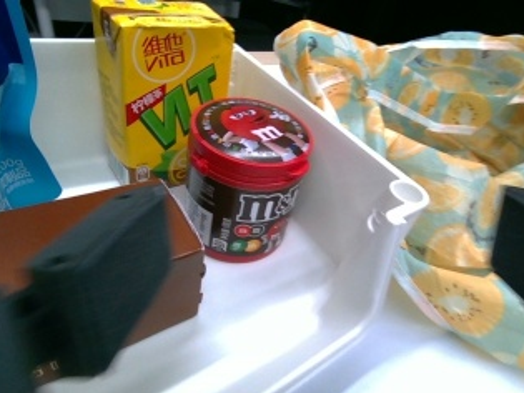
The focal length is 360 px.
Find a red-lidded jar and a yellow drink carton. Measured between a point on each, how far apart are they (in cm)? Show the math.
Red-lidded jar: at (250, 145), depth ≈ 17.3 cm
Yellow drink carton: at (163, 40), depth ≈ 18.2 cm
Difference in the image plane ≈ 7.1 cm
Depth difference = 18.2 - 17.3 = 0.9 cm
Total distance = sqrt(difference in the image plane^2 + depth difference^2) = sqrt(7.1^2 + 0.9^2) = 7.2 cm
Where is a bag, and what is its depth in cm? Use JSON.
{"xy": [446, 99], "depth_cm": 32.7}
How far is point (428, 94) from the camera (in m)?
0.323
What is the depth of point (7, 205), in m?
0.179
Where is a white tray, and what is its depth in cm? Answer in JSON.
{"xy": [288, 307], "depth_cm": 20.0}
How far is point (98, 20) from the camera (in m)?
0.182
